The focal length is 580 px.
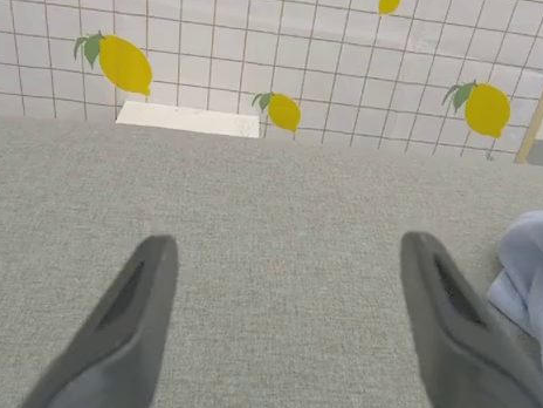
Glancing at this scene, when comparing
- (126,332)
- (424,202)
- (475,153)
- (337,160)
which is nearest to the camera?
(126,332)

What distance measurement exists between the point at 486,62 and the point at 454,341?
2.776 feet

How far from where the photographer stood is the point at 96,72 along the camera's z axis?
0.85 m

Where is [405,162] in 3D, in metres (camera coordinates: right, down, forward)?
(0.093, -0.030, 0.408)

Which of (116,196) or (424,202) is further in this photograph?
(424,202)

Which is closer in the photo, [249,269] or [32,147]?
[249,269]

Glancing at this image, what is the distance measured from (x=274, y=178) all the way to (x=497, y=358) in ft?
0.95

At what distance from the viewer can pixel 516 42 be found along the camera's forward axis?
834 millimetres

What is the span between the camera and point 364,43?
2.735 ft

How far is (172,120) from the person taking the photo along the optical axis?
33.29 inches

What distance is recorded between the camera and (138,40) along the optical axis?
82.3 centimetres

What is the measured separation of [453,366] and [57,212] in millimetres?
266

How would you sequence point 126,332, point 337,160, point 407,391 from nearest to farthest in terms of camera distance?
point 126,332, point 407,391, point 337,160

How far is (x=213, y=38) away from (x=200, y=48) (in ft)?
0.08

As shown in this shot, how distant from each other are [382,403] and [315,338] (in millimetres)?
40

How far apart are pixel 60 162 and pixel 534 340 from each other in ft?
0.91

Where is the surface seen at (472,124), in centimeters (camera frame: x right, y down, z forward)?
(31.0, -12.4, 90.4)

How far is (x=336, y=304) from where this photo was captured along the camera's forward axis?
27.2 centimetres

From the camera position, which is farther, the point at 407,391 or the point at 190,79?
the point at 190,79

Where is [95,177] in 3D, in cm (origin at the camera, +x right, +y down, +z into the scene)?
(-10.5, -1.6, 34.1)

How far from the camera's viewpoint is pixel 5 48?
824 millimetres

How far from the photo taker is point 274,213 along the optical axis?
32.9 cm

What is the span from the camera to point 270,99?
0.88 metres
